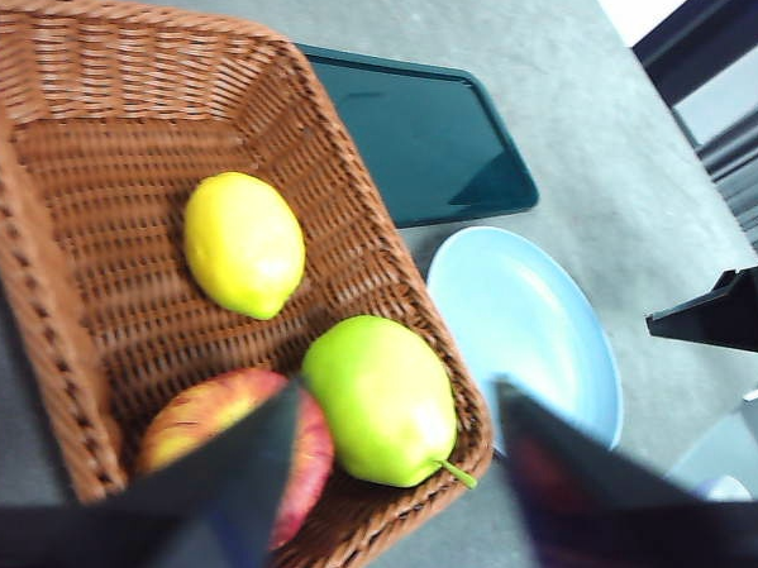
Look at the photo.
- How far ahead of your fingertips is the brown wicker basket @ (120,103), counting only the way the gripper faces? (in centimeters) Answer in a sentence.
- Measured along the approach axis, the fingertips are short of the brown wicker basket @ (120,103) by 22.1 centimeters.
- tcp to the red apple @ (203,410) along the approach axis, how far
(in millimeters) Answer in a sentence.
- Measured along the approach axis, the fingertips are short of the red apple @ (203,410) by 67 millimeters.
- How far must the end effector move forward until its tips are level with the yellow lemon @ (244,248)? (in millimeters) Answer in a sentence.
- The along-axis distance from the fingertips to the yellow lemon @ (244,248) works out to 146 millimeters.
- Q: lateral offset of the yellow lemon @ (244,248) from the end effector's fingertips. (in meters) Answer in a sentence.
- Seen from the wrist camera, the yellow lemon @ (244,248) is offset from the fingertips by 0.073 meters to the left.
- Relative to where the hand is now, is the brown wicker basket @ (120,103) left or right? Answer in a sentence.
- Relative to the end effector, the brown wicker basket @ (120,103) falls on the left.
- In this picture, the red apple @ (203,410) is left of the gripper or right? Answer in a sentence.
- Relative to the gripper, the red apple @ (203,410) is on the left.
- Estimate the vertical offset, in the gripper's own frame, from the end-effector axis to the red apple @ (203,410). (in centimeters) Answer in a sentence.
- The TCP, moving up or down in gripper coordinates to center on the red apple @ (203,410), needs to go 4.9 centimeters down.
